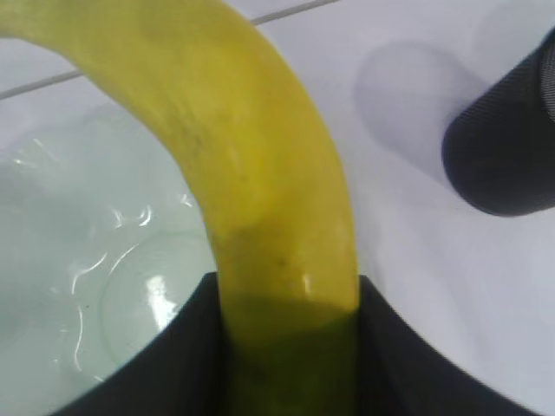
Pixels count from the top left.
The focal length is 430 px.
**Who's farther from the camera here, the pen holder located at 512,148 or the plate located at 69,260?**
The plate

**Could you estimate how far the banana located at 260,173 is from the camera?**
Approx. 3.1 inches

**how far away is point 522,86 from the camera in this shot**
Approx. 7.8 inches

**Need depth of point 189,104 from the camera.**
Approx. 3.1 inches

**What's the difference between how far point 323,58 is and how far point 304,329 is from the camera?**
Approx. 8.4 inches

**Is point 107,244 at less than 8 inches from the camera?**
No

